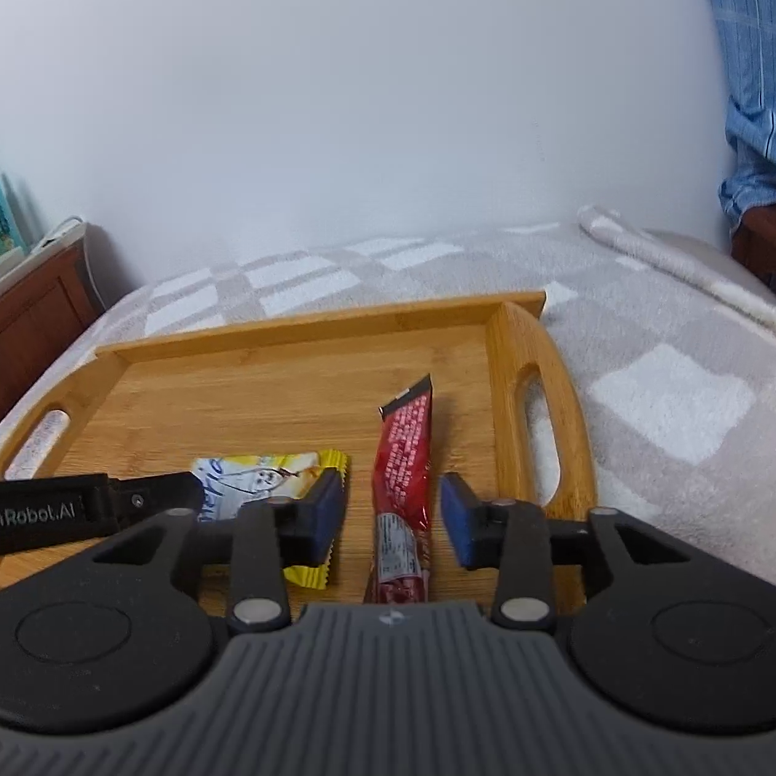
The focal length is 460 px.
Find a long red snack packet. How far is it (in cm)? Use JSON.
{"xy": [399, 480], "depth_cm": 19.0}
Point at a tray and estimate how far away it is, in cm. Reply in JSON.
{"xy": [304, 383], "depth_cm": 28.5}
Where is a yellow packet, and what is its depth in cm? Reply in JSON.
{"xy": [232, 483], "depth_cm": 20.6}
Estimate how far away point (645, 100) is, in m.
0.425
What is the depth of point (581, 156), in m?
0.488
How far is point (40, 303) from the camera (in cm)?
51.3
